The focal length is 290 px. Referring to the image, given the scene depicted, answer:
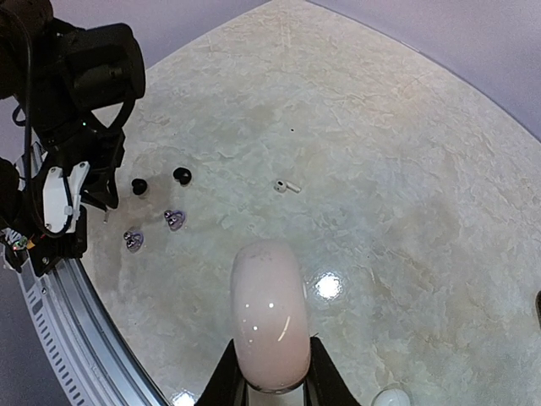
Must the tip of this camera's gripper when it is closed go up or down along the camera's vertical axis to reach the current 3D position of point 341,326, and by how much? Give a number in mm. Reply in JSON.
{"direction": "down", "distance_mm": 84}

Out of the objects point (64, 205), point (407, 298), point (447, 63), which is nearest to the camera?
point (64, 205)

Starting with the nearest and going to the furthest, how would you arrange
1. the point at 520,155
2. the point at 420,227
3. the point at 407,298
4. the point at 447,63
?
1. the point at 407,298
2. the point at 420,227
3. the point at 520,155
4. the point at 447,63

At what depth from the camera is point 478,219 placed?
1.069 feet

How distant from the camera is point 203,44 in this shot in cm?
54.2

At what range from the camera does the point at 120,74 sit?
0.195 m

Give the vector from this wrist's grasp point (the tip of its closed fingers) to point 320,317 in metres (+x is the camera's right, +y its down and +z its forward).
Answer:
(0.053, 0.075, 0.205)

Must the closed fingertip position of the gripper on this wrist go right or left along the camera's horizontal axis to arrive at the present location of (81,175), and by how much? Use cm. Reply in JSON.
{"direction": "left", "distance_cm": 19.0}

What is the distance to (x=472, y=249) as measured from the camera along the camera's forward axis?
0.310m

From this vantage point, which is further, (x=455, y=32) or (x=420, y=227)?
(x=455, y=32)

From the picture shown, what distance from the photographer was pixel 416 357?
10.42 inches

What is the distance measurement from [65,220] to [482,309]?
472 millimetres

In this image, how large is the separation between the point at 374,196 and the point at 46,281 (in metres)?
0.495

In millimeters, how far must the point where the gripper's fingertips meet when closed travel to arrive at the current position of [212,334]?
238

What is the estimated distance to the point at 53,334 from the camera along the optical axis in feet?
0.989

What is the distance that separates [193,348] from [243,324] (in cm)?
27.7

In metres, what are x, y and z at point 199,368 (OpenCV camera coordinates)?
(-0.082, 0.188, 0.282)

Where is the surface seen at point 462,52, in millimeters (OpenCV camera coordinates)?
(369, -289, 420)

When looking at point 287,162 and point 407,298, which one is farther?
point 287,162

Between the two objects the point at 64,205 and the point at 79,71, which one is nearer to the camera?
the point at 79,71

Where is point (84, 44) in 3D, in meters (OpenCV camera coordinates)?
(-0.147, -0.124, 0.171)

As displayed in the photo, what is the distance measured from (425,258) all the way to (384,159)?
14.7 cm

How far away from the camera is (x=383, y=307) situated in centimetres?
29.5

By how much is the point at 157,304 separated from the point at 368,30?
64.1 cm

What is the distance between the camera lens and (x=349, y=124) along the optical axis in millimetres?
409

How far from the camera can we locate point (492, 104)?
41.3cm

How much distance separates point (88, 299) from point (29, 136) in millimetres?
239
